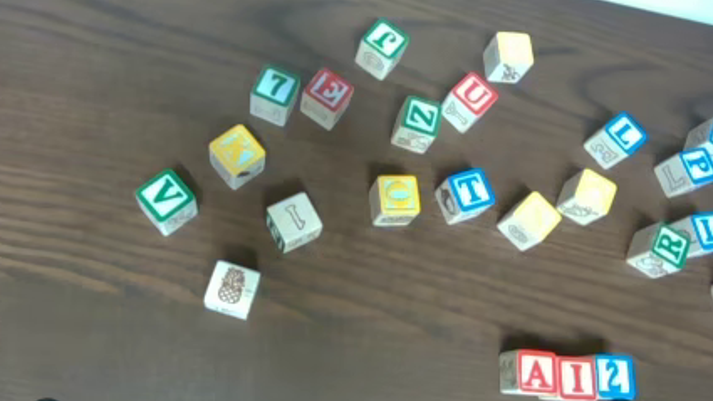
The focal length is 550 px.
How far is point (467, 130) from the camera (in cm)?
46.2
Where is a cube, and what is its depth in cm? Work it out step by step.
Pixel: (381, 47)
Opposite edges: (366, 69), (396, 28)
Apparent span = √((396 − 366)² + (69 − 28)²) = 51 px
True span ≈ 4.0 cm
Distance = focal length × true span ÷ apparent span = 550 × 4.0 ÷ 51 = 43.1 cm
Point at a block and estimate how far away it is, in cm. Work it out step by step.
Pixel: (165, 197)
Opposite edges: (151, 180), (183, 223)
Apparent span = √((183 − 151)² + (223 − 180)²) = 54 px
True span ≈ 3.7 cm
Distance = focal length × true span ÷ apparent span = 550 × 3.7 ÷ 54 = 37.7 cm
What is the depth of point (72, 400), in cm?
35.6
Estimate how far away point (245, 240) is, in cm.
40.5
